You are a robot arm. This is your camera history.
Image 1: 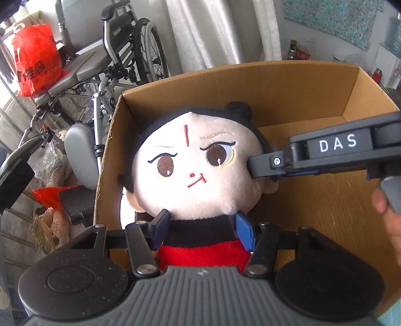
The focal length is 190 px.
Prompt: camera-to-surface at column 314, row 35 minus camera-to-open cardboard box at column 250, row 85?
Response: The surface at column 314, row 35 sits 31.5 inches further back.

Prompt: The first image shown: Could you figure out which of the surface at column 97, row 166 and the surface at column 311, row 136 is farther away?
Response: I think the surface at column 97, row 166.

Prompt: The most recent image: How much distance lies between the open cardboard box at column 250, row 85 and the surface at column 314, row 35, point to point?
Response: Roughly 60.8 inches in a straight line.

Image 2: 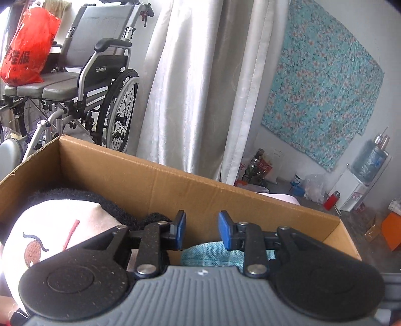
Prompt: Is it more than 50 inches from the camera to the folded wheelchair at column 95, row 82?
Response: nope

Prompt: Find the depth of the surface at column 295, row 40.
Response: Its depth is about 38.2 inches.

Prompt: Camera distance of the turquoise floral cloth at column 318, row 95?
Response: The camera is 46.4 inches from the turquoise floral cloth at column 318, row 95.

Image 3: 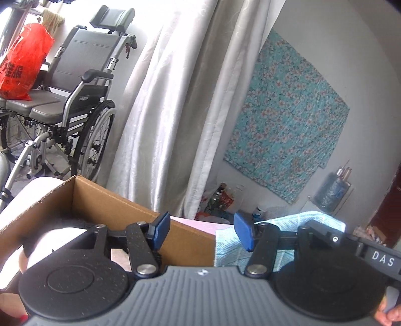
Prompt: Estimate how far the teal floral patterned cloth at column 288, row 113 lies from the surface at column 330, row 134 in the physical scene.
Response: That's roughly 22.0 inches.

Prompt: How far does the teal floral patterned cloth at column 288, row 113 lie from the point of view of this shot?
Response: 55.0 inches from the camera.

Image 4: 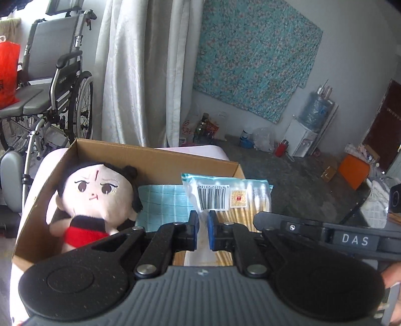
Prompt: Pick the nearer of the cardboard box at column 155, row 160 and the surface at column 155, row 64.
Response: I'd say the cardboard box at column 155, row 160.

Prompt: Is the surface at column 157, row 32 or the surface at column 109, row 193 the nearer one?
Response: That would be the surface at column 109, row 193.

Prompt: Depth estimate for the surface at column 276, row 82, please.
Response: It's roughly 61.8 inches from the lens.

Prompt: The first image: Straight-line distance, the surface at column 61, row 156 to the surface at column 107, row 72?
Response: I'd say 26.4 inches.

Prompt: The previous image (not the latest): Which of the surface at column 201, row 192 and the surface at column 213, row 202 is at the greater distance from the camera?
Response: I think the surface at column 213, row 202.

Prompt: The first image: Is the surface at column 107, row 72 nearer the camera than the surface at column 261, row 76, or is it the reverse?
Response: The surface at column 261, row 76 is in front.

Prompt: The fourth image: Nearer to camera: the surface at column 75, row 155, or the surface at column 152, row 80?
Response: The surface at column 75, row 155 is closer.

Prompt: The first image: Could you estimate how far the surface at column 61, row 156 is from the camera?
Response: About 34.4 inches from the camera.

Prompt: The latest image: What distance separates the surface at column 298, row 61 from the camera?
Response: The depth is 56.3 inches.

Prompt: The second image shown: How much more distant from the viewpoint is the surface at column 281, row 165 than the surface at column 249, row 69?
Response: Roughly 39.2 inches.

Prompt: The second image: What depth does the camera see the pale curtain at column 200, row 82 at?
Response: Somewhere near 23.2 inches.

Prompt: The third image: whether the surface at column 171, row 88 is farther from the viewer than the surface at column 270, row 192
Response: nope

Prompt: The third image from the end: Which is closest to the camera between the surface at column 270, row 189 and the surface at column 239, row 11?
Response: It looks like the surface at column 239, row 11 is nearer.

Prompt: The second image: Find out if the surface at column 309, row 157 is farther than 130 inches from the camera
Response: nope

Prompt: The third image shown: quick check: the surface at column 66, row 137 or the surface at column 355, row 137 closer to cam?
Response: The surface at column 66, row 137, I think.

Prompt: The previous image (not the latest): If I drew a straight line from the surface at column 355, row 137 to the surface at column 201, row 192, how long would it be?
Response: Estimated: 75.6 inches.

